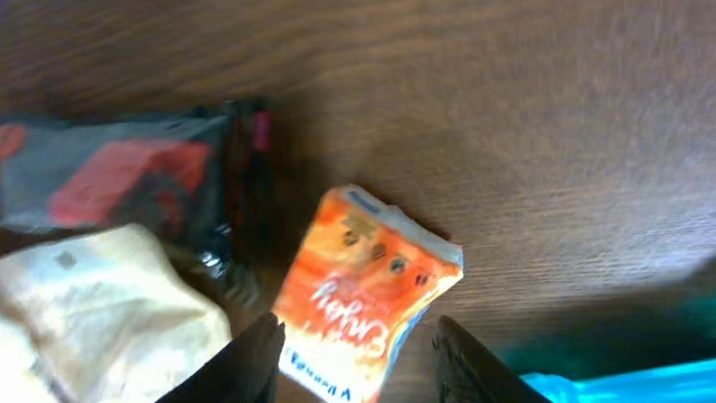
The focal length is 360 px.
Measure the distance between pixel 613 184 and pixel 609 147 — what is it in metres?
0.013

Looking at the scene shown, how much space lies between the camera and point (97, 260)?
142 mm

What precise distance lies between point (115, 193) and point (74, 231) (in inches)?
0.99

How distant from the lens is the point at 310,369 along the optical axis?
0.130 meters

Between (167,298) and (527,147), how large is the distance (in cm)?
14.5

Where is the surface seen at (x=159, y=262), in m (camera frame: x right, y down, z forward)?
(-0.068, 0.022, 0.125)

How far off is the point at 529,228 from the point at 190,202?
0.426 feet

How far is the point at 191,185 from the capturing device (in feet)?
0.475

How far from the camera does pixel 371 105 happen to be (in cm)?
13.6

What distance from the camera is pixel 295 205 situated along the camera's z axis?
153 mm

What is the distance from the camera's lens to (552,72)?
0.118 meters

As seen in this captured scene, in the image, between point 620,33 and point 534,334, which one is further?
point 534,334

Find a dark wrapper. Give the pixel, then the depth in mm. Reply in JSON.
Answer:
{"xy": [133, 178], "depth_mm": 144}

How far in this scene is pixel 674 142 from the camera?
11.4 cm

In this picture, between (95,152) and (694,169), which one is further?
(95,152)

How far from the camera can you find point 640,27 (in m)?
0.110

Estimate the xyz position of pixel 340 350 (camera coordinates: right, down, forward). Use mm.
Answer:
(-5, 52, 125)

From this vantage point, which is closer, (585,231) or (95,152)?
(585,231)
